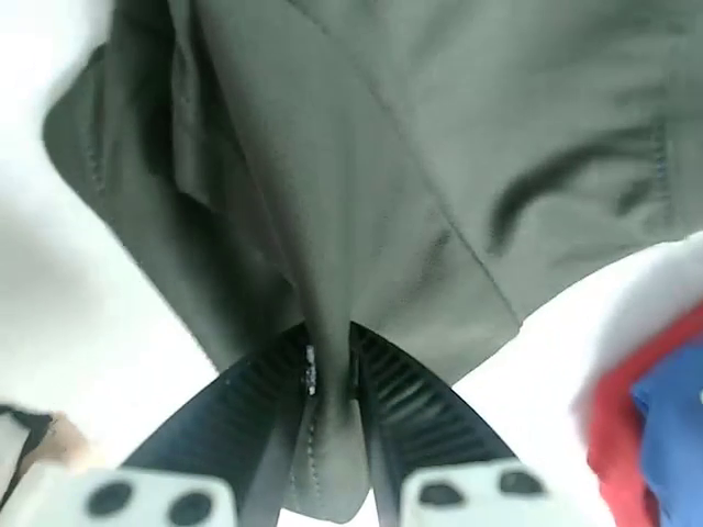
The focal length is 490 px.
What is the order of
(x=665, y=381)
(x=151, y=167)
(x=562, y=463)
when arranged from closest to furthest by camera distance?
(x=151, y=167) → (x=665, y=381) → (x=562, y=463)

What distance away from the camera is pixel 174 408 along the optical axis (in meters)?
0.17

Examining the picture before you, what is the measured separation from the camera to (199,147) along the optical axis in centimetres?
13.8

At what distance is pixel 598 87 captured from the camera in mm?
155

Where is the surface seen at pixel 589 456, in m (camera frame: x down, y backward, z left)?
(0.072, -0.187, -0.086)

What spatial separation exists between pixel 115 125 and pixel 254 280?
0.183ft

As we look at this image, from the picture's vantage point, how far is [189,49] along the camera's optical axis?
130 mm

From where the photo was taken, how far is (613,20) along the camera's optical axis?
14.9cm

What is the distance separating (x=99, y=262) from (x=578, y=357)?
0.17 m

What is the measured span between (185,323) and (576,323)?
137mm

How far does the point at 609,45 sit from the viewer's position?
151mm

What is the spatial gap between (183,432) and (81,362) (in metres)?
0.09

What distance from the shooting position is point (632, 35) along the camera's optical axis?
0.495 feet

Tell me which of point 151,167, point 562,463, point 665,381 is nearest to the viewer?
point 151,167

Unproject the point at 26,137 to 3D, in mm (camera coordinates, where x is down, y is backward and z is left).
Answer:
(-34, -135, 91)

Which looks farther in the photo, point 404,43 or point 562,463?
point 562,463

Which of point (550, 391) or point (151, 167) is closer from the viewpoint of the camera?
point (151, 167)

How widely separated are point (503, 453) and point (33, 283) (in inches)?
5.46

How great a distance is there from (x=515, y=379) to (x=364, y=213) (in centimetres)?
8.9

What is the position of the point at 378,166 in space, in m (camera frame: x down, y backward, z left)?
(-0.030, -0.150, -0.005)

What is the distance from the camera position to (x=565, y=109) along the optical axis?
0.15m

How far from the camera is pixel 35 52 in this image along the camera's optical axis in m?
0.13
